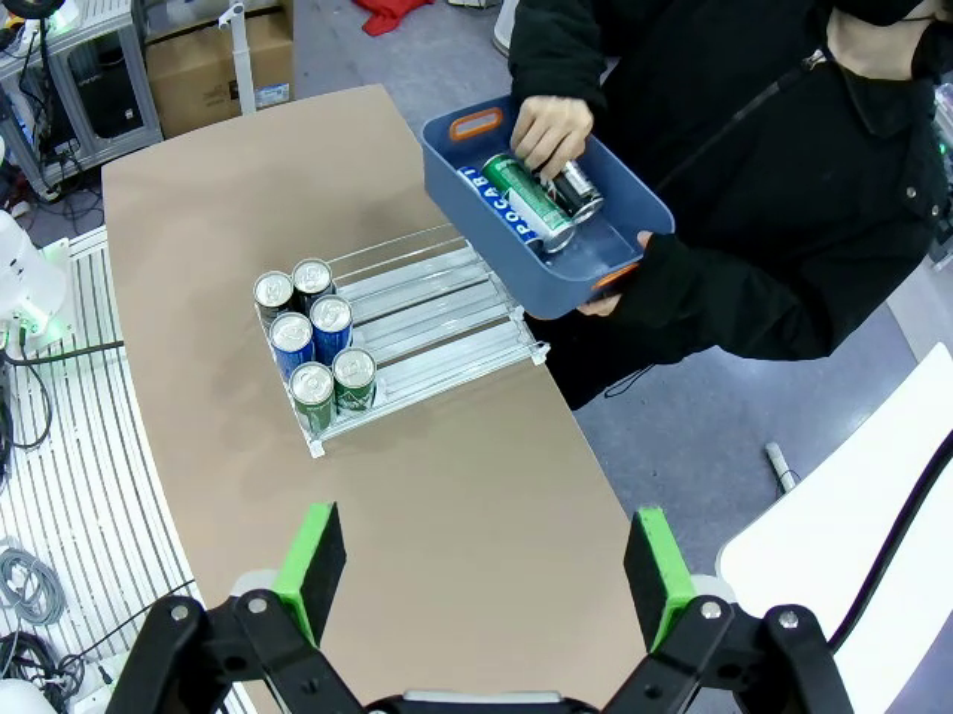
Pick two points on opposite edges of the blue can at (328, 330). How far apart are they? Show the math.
Real span: about 4.5 cm
Edge pixels: (315, 332), (352, 327)
Apparent span = sqrt((352 - 315)^2 + (332 - 327)^2) = 37 px
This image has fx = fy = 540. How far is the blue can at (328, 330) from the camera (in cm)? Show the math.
Depth = focal length * real span / apparent span = 540 * 4.5 / 37 = 65.7 cm
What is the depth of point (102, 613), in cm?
65.5
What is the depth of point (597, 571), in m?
0.723
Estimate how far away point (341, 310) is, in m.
0.640
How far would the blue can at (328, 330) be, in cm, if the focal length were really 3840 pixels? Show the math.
Depth = focal length * real span / apparent span = 3840 * 4.5 / 37 = 467.0 cm
